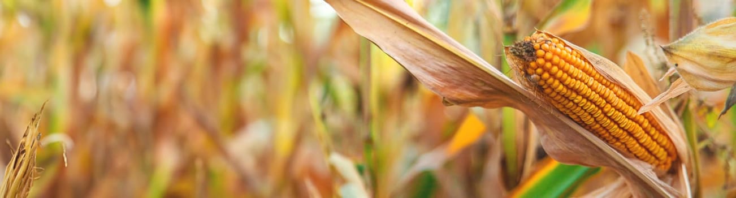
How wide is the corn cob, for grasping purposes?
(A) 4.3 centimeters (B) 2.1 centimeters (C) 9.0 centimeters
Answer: A
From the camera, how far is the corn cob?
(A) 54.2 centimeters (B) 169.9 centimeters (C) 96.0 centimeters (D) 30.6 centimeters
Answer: A
